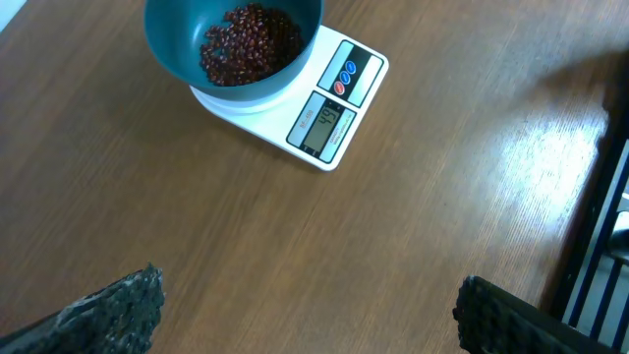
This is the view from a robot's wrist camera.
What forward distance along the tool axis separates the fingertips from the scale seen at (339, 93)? 0.295 meters
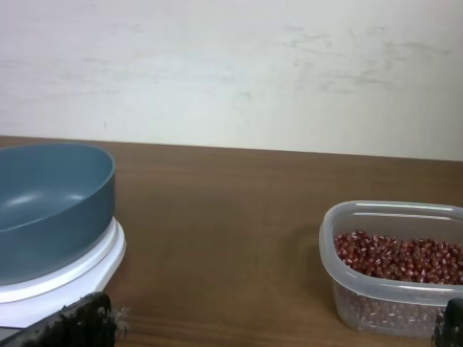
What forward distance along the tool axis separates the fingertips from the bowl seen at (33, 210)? 0.244 meters
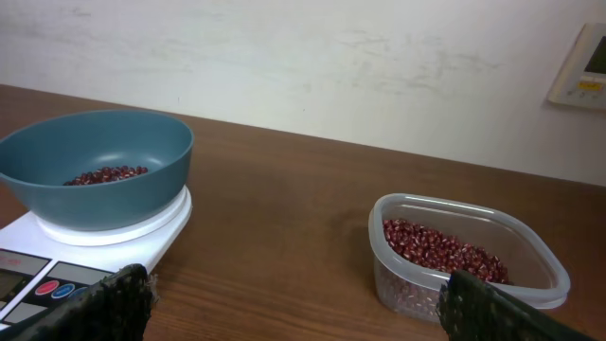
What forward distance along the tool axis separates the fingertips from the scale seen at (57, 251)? 0.148 meters
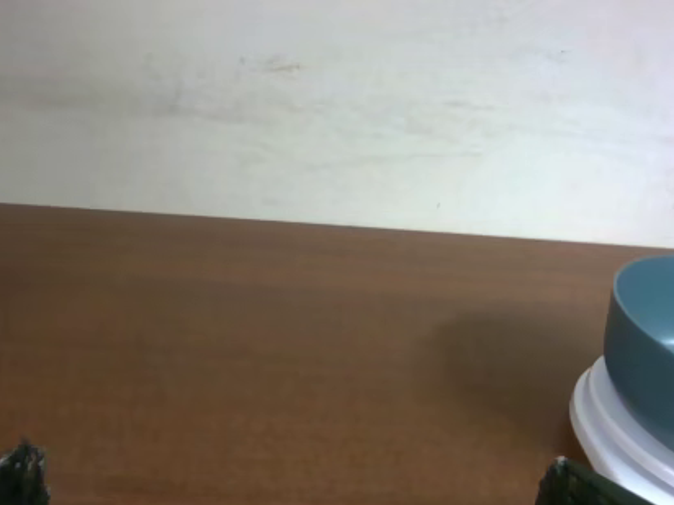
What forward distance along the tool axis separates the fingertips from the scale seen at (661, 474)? 0.140 meters
